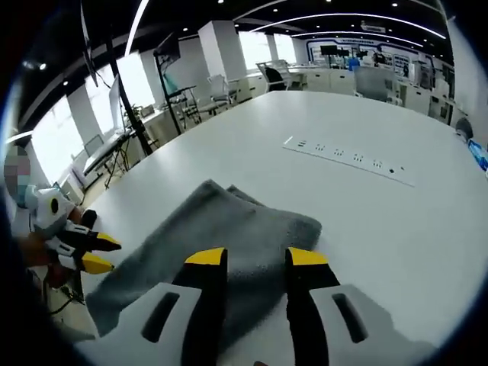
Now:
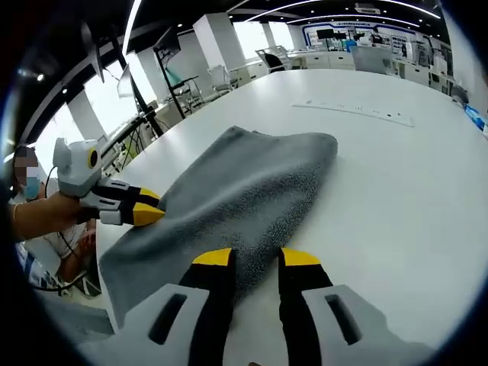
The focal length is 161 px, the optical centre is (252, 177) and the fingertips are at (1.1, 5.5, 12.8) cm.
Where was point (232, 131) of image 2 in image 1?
[208, 188]
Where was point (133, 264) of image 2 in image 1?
[112, 312]
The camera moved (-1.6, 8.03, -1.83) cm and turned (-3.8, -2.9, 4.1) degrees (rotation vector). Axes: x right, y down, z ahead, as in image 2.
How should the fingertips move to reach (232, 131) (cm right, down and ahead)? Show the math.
Match in image 1: (208, 188)
Lens distortion: small
With the camera's turn undone = (208, 188) rotated by (3.8, 2.9, -4.1) degrees = (217, 180)
Shift in y = 180 − 131 = 49 px
Pixels from centre = 180 − 177 = 3 px
Depth = (focal length × move down − pixels from centre × move ahead) ÷ shift = (161 × 8.03 − 3 × (-1.83)) ÷ 49 = (1292.83 − (-5.49)) ÷ 49 = 1298.32 ÷ 49 = 26.5 cm
Right of the camera ≈ -3.3 cm
Down from the camera ≈ -7.8 cm
From the fingertips = (right, down, depth) − fingertips = (-3.3, -7.8, 26.5) − (1.1, 5.5, 12.8) = (-4.4, -13.3, 13.7) cm
Between the fingers? no
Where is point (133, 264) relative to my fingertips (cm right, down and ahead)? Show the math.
Match in image 1: (112, 312)
Lens distortion: too large to triangulate
Depth ≈ 13.4 cm
Right of the camera ≈ -14.7 cm
Down from the camera ≈ 10.8 cm
From the fingertips = (right, down, depth) − fingertips = (-14.7, 10.8, 13.4) − (1.1, 5.5, 12.8) = (-15.8, 5.3, 0.6) cm
Between the fingers? no
